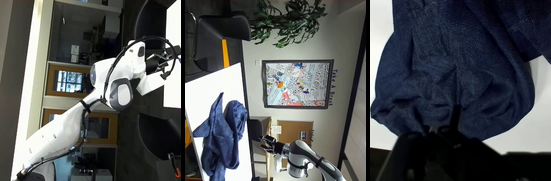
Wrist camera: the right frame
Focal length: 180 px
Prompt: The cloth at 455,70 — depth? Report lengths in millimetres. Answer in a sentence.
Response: The image puts the cloth at 455,70 at a depth of 446 millimeters.

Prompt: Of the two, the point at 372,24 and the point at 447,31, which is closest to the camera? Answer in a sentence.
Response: Between the point at 372,24 and the point at 447,31, the one that comes first in depth is the point at 447,31.

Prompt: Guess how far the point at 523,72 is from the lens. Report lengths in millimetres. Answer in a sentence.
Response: The camera is separated from the point at 523,72 by 394 millimeters.

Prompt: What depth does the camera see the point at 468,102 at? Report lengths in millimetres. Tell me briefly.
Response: The camera depth at the point at 468,102 is 483 millimeters.

